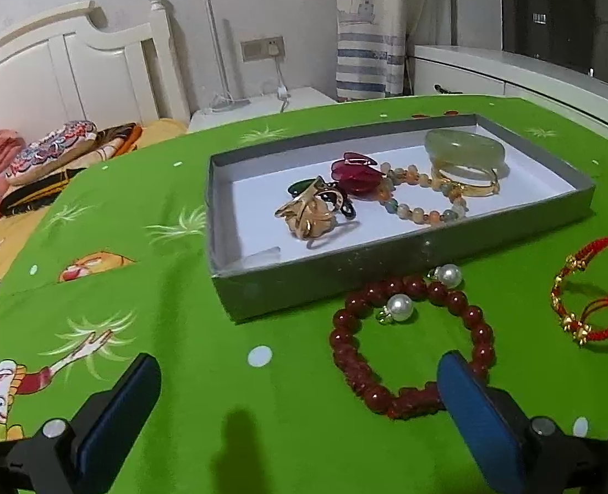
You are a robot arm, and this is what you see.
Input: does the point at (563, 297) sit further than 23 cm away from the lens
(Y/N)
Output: N.
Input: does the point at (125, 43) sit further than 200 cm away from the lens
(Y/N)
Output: N.
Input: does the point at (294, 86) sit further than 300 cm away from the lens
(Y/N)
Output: N.
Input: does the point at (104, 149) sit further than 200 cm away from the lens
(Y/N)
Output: N.
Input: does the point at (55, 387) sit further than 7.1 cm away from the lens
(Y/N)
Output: Y.
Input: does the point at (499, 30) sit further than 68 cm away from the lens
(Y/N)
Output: Y.
